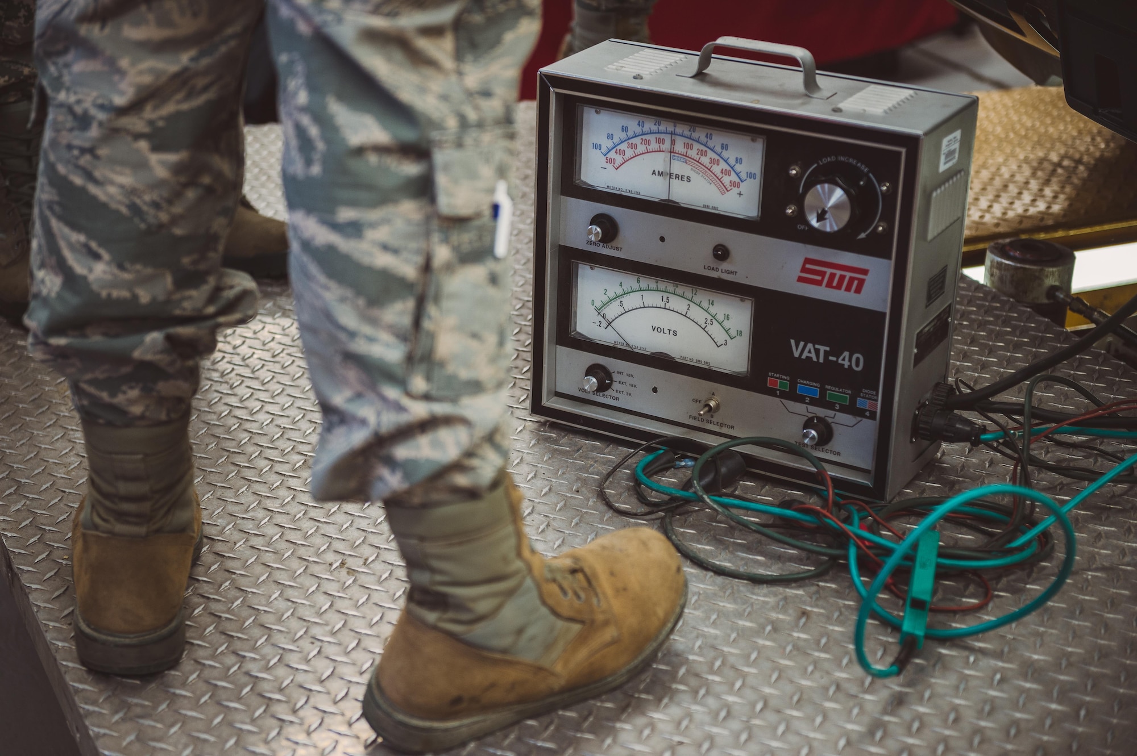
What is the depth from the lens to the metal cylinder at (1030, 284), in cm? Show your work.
Edge pixels: (984, 279), (1072, 278)
Real size across the view ≈ 9.7 cm
Size in pixels = √((1072 − 984)² + (279 − 278)²) = 88 px
Focal length ≈ 2440 px
Distance = focal length × real size ÷ size in pixels = 2440 × 9.7 ÷ 88 = 269.0 cm
